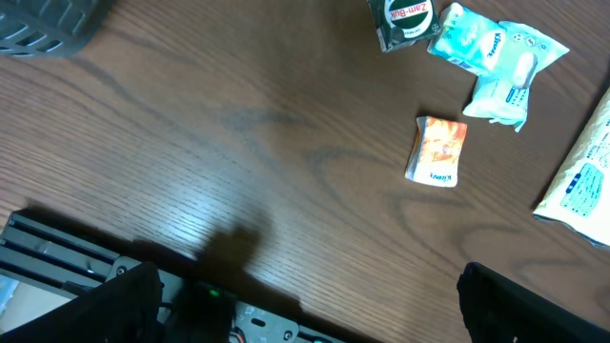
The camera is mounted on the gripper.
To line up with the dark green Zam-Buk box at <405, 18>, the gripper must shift right.
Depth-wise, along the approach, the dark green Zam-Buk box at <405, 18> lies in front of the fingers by 29.6 centimeters.
